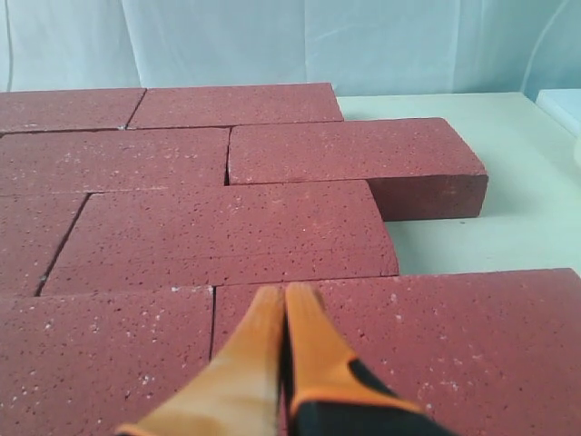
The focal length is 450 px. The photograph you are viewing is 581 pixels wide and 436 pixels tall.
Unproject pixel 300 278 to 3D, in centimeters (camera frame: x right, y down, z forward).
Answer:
(0.8, 5.2, 29.5)

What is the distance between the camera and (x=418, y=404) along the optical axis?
22.5 cm

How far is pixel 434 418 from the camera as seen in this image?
219 millimetres

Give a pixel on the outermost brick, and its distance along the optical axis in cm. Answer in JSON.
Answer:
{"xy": [359, 154], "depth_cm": 42.7}

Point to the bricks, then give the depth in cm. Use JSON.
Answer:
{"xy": [219, 232], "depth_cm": 33.6}

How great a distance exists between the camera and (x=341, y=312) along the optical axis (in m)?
0.271

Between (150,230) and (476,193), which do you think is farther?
(476,193)

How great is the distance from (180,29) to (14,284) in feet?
1.456

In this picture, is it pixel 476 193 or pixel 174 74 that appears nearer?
pixel 476 193

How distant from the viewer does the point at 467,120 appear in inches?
23.62

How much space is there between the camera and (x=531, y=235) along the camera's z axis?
1.328 feet

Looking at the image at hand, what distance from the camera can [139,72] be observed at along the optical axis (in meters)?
0.664

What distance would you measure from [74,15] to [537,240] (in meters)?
0.628

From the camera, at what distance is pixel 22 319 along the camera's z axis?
0.271m

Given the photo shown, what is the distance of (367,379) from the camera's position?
0.075 meters

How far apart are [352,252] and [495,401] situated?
124mm

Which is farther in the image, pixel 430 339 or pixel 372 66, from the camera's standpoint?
pixel 372 66

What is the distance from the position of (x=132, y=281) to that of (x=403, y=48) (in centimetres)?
51.5

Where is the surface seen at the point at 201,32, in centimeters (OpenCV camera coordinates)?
(-12.2, -23.4, 63.1)
